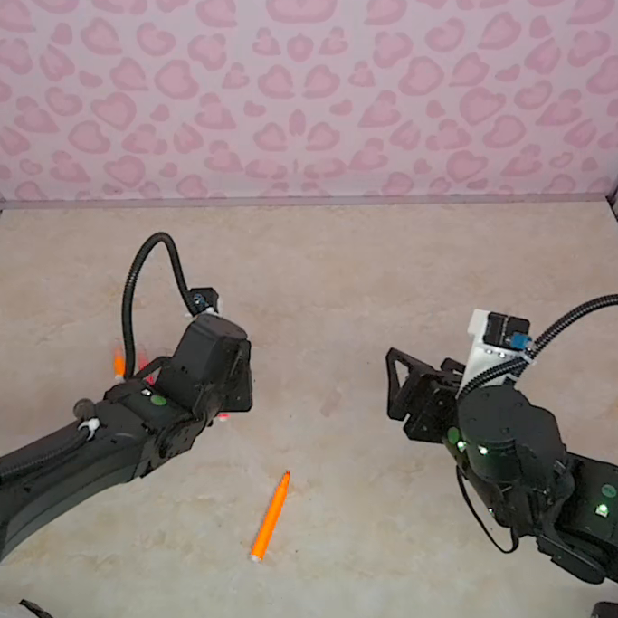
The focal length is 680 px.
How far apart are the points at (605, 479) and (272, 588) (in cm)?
44.6
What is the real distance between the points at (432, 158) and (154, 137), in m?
0.491
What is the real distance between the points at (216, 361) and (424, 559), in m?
0.399
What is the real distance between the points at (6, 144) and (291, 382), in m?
0.637
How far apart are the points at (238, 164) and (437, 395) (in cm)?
68.1
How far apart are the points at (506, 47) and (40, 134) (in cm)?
76.5
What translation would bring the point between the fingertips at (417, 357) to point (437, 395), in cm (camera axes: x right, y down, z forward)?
-0.6, 2.0, -10.8
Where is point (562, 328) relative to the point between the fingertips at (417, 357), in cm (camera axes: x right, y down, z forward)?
9.8, -4.6, -13.6
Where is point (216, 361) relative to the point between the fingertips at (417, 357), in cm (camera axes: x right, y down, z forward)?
-21.5, -0.5, -5.7
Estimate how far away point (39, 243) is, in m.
1.190
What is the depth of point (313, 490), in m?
0.898
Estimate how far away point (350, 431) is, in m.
0.953
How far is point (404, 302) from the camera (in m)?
1.089
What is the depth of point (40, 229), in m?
1.206
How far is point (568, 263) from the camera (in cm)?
114.8
